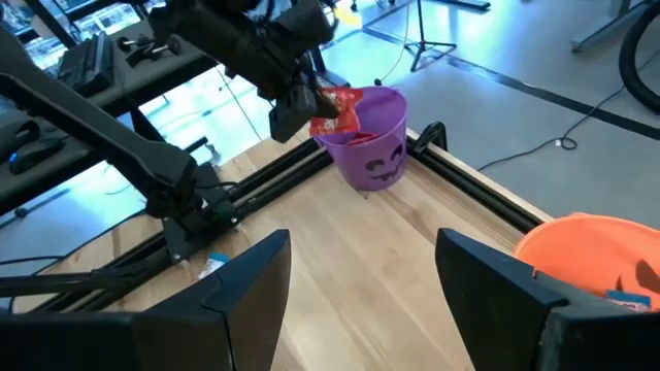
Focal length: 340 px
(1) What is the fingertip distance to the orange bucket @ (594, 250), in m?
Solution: 0.321
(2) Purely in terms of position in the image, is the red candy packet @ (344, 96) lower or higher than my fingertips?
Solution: higher
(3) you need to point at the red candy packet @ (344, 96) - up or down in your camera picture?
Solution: up
